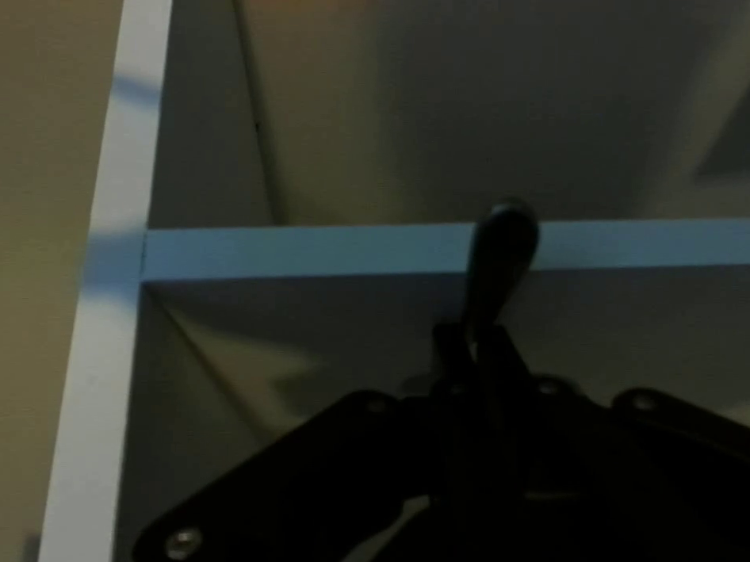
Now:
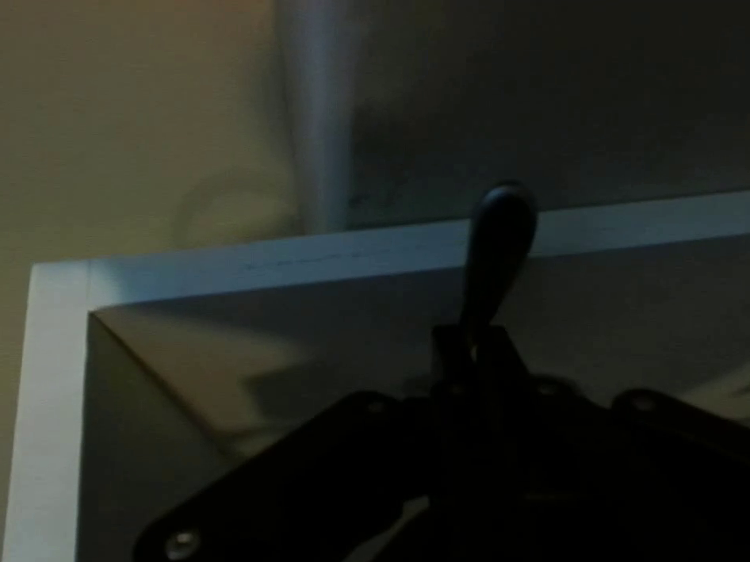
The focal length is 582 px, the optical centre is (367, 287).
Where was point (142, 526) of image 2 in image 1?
on the gripper
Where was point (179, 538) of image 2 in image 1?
on the gripper
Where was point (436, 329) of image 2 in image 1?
on the gripper
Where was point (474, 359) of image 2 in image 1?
on the gripper
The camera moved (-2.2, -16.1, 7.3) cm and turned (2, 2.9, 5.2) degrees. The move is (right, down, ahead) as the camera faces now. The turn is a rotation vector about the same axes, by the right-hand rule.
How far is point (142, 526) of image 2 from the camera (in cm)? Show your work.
Match in image 1: it moves with the camera, so can't triangulate
Depth ≈ 15.2 cm
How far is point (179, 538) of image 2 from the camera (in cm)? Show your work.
Match in image 1: it moves with the camera, so can't triangulate
Depth ≈ 8.5 cm
